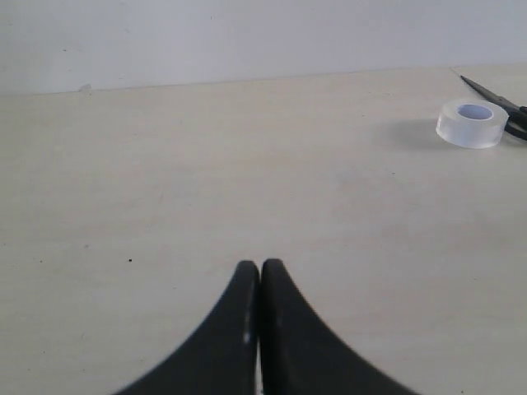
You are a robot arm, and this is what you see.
(1) How far should you strafe to line up with the tape roll at x=472, y=123?
Solution: Right 24.6 centimeters
(2) Measured only along the gripper's pointing direction, how far away from the fingertips is the tape roll at x=472, y=123?
Solution: Roughly 36.0 centimeters
